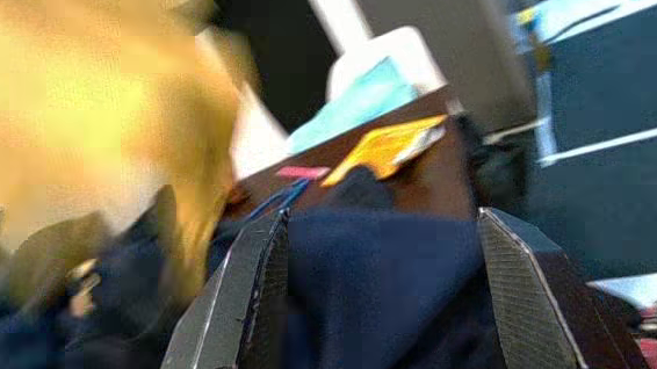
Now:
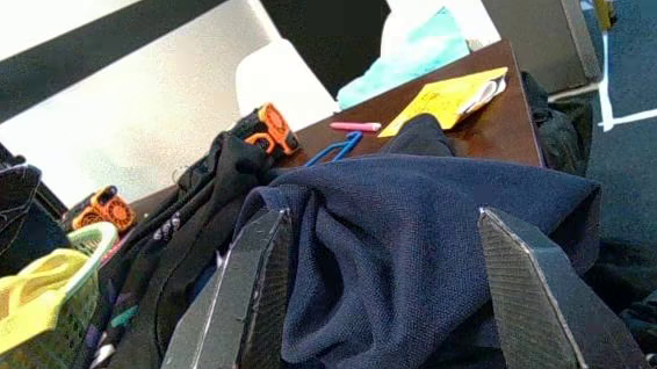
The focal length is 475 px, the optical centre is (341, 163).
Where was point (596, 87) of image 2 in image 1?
[532, 126]
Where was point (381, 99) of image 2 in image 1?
[327, 145]
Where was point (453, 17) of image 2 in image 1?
[397, 65]
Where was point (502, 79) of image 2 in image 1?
[440, 126]
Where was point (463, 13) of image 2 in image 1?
[407, 60]
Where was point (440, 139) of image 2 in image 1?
[378, 189]
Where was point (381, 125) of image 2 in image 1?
[326, 172]
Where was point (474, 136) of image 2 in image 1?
[410, 184]
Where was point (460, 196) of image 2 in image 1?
[381, 255]
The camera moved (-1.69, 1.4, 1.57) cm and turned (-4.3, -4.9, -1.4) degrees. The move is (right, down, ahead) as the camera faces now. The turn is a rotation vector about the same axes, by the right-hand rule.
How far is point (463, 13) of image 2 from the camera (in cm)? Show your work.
Match in image 1: (407, 60)
Lens distortion: small
Without the rotation = (407, 60) rotated by (4.3, 4.9, 1.4) degrees = (454, 22)
Disparity in x = 454 - 463 = -9 px, too small to triangulate
Estimated depth ≈ 98.5 cm
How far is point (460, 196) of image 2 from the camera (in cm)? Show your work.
Match in image 1: (381, 255)
Lens distortion: small
Without the rotation = (381, 255) rotated by (4.3, 4.9, 1.4) degrees = (420, 221)
Disparity in x = 420 - 460 = -40 px
Pixels from centre = 420 - 341 = 79 px
Depth = (focal length · move right - pixels from centre · move ahead) / disparity = (475 · (-1.69) - 79 · 1.57) / (-40) = (-802.75 - 124.03) / (-40) = -926.78 / (-40) = 23.2 cm
